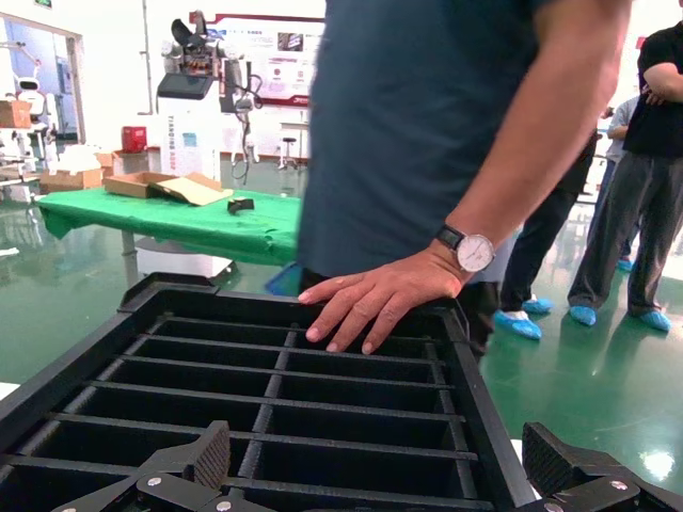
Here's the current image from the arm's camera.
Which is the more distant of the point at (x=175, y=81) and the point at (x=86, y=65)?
The point at (x=86, y=65).
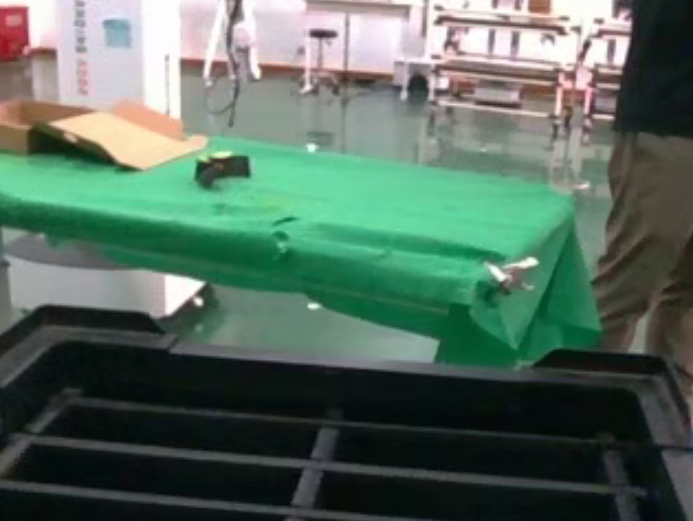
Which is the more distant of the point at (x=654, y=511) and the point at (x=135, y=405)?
The point at (x=135, y=405).
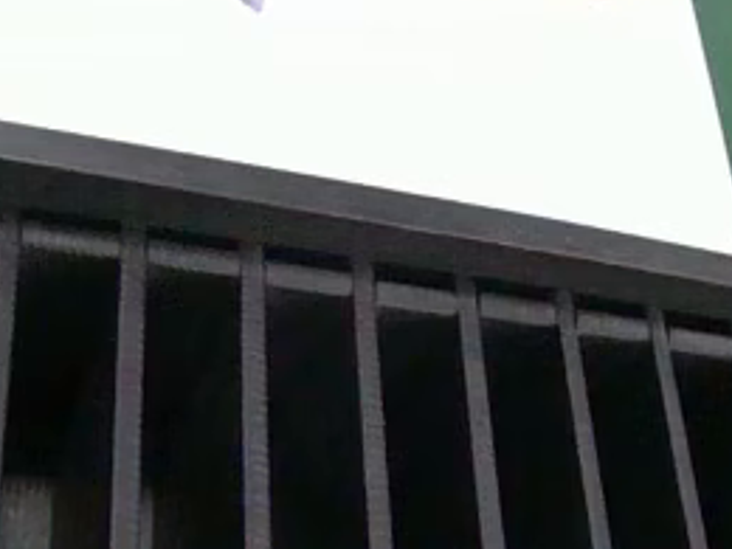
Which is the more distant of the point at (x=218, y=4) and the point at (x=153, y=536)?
The point at (x=218, y=4).
